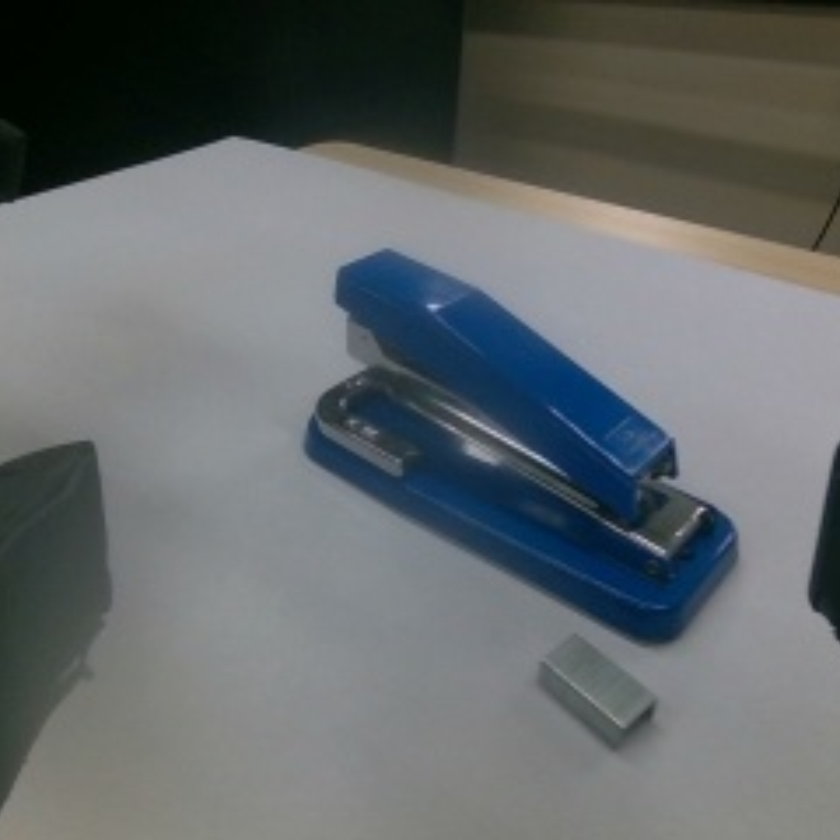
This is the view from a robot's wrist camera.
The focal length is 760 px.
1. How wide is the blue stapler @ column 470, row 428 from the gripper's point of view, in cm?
6 centimetres.
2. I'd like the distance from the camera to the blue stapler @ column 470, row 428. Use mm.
223 millimetres.
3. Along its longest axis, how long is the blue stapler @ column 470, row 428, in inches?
5 inches.
